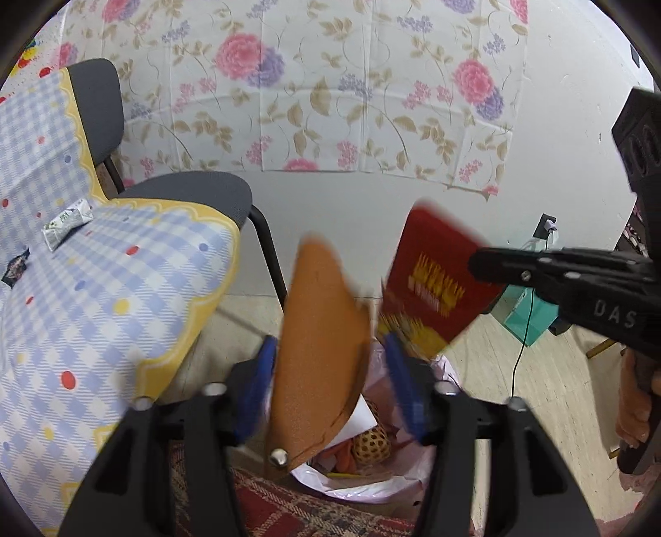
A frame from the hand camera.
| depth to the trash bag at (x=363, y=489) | 21.8 cm |
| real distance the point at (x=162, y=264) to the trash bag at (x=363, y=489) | 32.1 cm |
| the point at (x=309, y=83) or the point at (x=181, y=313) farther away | the point at (x=309, y=83) |
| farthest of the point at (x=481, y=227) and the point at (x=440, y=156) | the point at (x=481, y=227) |
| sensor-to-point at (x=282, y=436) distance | 8.7 cm |
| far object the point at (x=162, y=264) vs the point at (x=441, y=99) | the point at (x=441, y=99) |
